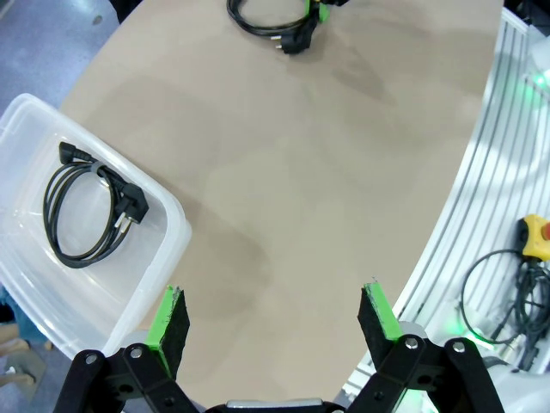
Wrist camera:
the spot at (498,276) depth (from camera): 0.495 meters
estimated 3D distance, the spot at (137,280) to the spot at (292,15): 0.450 meters
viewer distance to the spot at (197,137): 0.399 meters
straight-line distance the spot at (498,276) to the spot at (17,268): 0.798 meters
